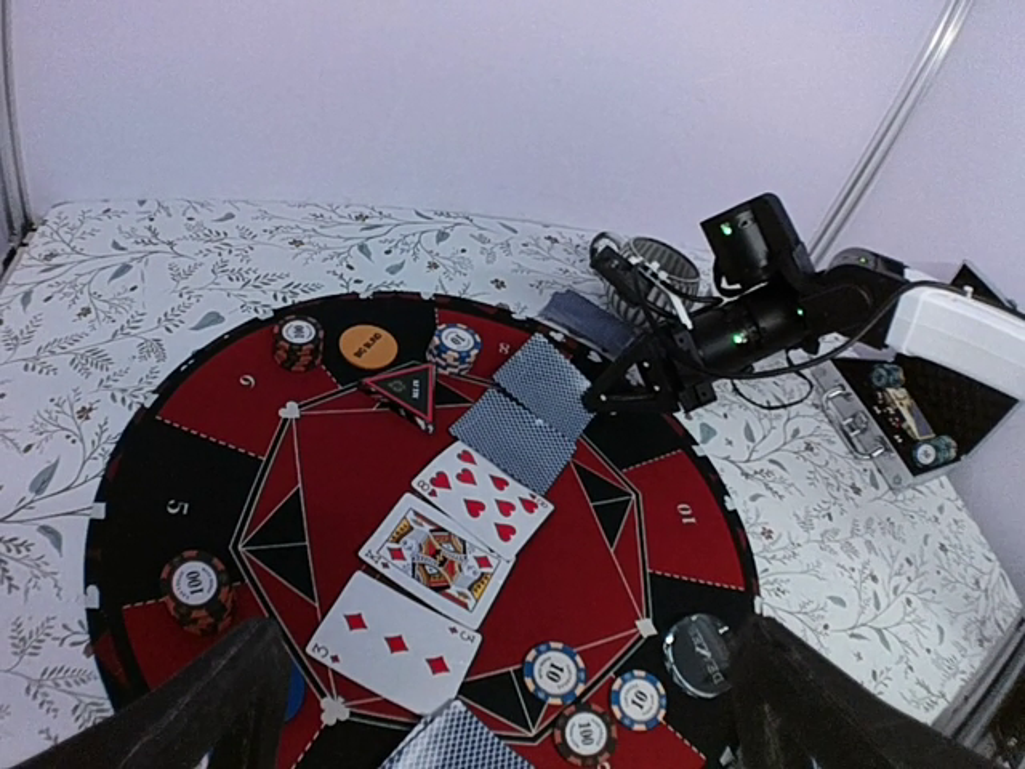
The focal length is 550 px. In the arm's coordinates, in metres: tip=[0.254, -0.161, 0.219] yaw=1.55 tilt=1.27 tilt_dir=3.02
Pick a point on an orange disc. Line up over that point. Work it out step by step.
Orange disc: pixel (369, 348)
Where the gripper would land: (379, 757)
Error right in the image ≈ -0.051 m
Error up in the image ≈ 0.297 m
Image right, in the arm's axes = (cos(yaw), sin(yaw)) = (cos(1.55), sin(1.55)) = (0.021, 1.000)
Image up, in the arm's axes = (-sin(yaw), cos(yaw)) = (-1.000, 0.021)
Move = error right × image right + error up × image up = -0.051 × (0.021, 1.000) + 0.297 × (-1.000, 0.021) = (-0.298, -0.045) m
Goal = tip + move = (0.254, -0.161) + (-0.298, -0.045) = (-0.044, -0.206) m
Length of the move = √((-0.298)² + (-0.045)²) = 0.301 m
Lined up before moving (within 0.02 m)? 0.301 ≥ 0.02, so no
